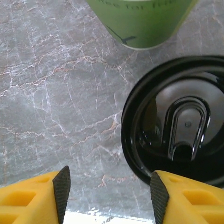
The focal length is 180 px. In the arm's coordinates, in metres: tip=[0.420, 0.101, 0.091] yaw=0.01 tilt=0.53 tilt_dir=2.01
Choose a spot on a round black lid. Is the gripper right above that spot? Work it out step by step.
Round black lid: at (190, 121)
Spot straight below the gripper: (121, 160)
Gap right in the image ≈ 0.046 m
Gap up in the image ≈ 0.029 m
Image right, in the arm's axes = (cos(yaw), sin(yaw)) = (cos(0.01), sin(0.01)) = (1.000, 0.010)
Image up, in the arm's axes = (-sin(yaw), cos(yaw)) = (-0.010, 1.000)
Move = gap right × image right + gap up × image up = 0.046 × (1.000, 0.010) + 0.029 × (-0.010, 1.000) = (0.046, 0.029) m
New position = tip + move = (0.420, 0.101) + (0.046, 0.029) = (0.466, 0.130) m
Length of the move = √(0.046² + 0.029²) = 0.054 m
Lined up (within 0.02 m)? 0.054 ≥ 0.02, so no
